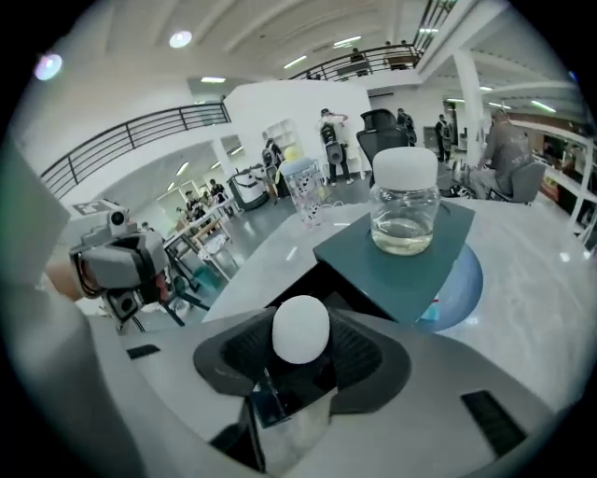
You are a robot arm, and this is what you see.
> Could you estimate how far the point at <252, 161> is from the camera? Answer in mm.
3714 mm.
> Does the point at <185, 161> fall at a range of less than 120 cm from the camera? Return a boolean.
False
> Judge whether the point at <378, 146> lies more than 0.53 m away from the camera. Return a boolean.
True
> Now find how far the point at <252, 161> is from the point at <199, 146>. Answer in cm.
153.7 cm.
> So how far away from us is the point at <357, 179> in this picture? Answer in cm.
305.0 cm.
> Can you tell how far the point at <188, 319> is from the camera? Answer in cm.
120.2 cm.
